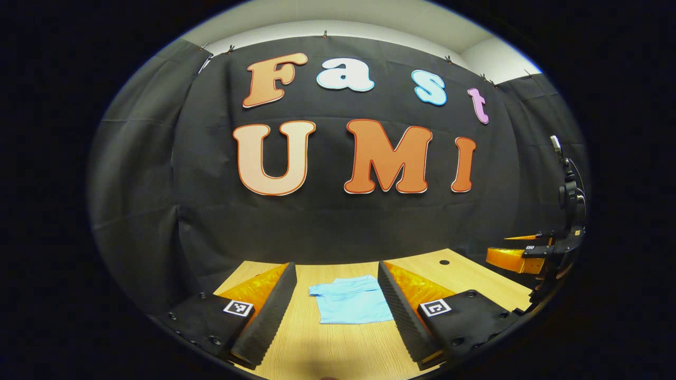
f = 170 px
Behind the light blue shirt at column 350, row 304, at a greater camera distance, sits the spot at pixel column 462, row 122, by 13.4 cm.
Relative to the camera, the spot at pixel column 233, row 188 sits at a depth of 64.0 cm.
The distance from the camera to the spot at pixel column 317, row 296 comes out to 49.9 cm.
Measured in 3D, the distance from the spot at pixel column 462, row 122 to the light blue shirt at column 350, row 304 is 98.5 cm.
